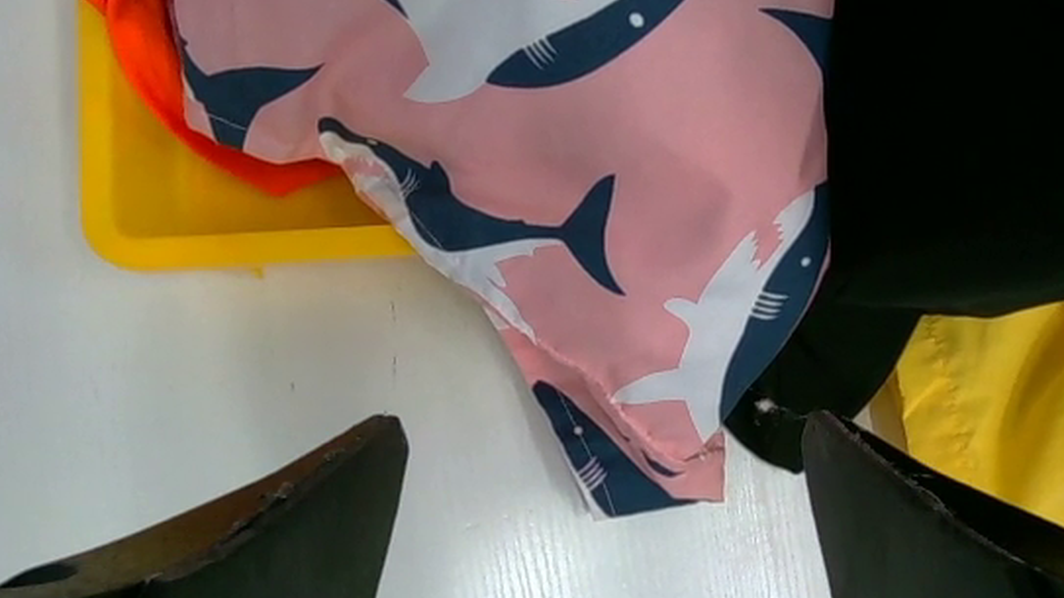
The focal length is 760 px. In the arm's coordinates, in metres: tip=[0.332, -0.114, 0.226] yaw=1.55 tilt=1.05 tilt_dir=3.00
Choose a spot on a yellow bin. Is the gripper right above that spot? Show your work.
Yellow bin: at (161, 210)
Where the gripper would land: (518, 445)
Offset right in the picture ≈ -0.151 m
Offset up in the picture ≈ 0.096 m
Picture right, in the arm's axes = (cos(yaw), sin(yaw)) = (cos(1.55), sin(1.55)) = (0.021, 1.000)
Picture up, in the arm's axes = (-sin(yaw), cos(yaw)) = (-1.000, 0.021)
Move = offset right × picture right + offset up × picture up = -0.151 × (0.021, 1.000) + 0.096 × (-1.000, 0.021) = (-0.099, -0.149) m
Goal = tip + move = (0.332, -0.114) + (-0.099, -0.149) = (0.233, -0.263) m
Distance to move = √((-0.099)² + (-0.149)²) = 0.179 m
Lined up (within 0.02 m)? 0.179 ≥ 0.02, so no
